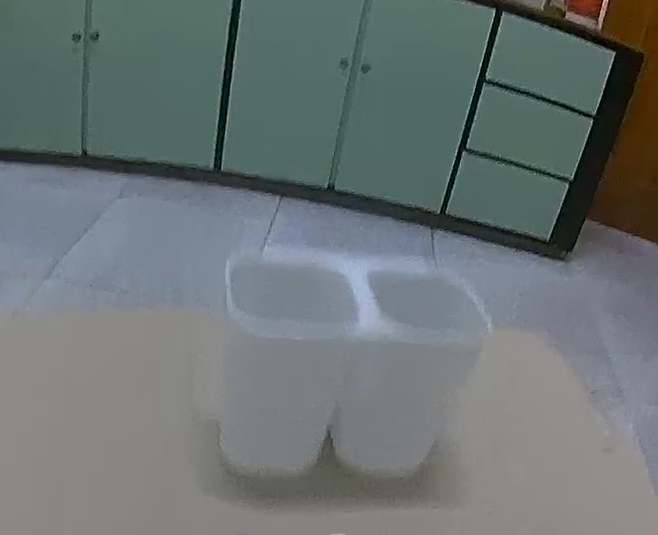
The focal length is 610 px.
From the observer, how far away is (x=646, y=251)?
2.341 metres

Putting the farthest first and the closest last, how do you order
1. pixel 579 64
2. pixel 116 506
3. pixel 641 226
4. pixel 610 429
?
pixel 641 226 → pixel 579 64 → pixel 610 429 → pixel 116 506

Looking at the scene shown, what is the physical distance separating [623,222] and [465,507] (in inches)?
95.29

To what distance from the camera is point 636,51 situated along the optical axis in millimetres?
1591

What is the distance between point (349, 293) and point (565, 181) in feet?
5.544

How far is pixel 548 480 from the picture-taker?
416mm

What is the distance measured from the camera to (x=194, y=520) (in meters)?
0.329

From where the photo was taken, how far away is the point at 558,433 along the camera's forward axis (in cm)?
46.6

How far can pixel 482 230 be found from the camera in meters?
1.959

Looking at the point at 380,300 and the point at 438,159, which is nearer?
the point at 380,300

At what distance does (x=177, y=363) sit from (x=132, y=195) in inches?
58.46

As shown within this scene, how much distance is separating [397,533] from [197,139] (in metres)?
1.700

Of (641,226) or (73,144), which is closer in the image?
(73,144)

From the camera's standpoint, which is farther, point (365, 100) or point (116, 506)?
point (365, 100)

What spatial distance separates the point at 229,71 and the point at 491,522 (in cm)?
164.1

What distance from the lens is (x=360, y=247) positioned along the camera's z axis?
5.781 feet

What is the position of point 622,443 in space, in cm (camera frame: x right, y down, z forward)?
(26.0, 14.2, 46.9)

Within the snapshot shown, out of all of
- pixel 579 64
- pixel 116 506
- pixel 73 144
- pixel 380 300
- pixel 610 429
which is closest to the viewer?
pixel 116 506

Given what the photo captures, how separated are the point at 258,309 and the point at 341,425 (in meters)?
0.090

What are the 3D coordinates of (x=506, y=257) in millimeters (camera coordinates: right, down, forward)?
(575, -47, 1914)

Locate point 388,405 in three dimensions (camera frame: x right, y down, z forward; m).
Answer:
(0.036, 0.082, 0.354)

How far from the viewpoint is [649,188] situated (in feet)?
7.720

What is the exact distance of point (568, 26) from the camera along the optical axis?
1.589m
